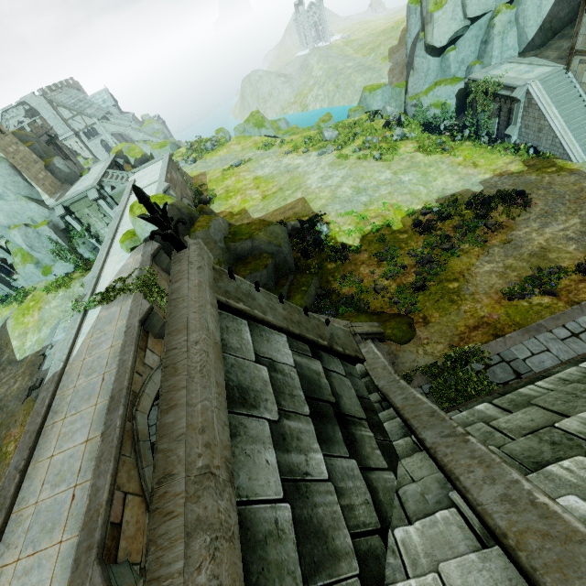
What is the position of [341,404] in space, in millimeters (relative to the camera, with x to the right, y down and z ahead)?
(693, 1574, 4145)

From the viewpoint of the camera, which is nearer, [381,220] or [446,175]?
[381,220]

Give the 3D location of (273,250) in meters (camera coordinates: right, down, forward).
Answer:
(-1.21, -2.61, 17.95)

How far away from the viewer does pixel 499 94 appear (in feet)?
70.6

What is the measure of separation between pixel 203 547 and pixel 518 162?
26688 mm

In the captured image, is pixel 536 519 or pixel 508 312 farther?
pixel 508 312

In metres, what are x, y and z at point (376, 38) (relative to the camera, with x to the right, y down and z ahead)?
(17.46, -52.95, 61.06)

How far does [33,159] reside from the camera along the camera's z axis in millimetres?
26844

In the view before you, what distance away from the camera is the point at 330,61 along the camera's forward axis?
2454 inches

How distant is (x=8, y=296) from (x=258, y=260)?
28.9 metres

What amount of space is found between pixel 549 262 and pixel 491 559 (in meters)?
17.0

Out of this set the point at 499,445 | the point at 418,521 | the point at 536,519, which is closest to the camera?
the point at 536,519

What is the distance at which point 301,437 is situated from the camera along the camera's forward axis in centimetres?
308

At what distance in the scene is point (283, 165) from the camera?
30312 mm

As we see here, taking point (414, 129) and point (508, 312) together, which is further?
point (414, 129)

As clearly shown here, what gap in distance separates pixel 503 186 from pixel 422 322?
12024 mm

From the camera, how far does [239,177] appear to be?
32.2 m

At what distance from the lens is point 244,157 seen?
35969mm

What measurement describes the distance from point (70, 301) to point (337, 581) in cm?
3132

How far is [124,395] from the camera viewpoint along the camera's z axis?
32.5 feet

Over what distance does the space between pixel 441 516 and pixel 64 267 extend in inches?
1365

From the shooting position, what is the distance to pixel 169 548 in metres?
1.59

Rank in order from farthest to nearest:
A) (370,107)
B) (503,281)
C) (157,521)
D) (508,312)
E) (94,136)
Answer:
(94,136) > (370,107) > (503,281) > (508,312) > (157,521)
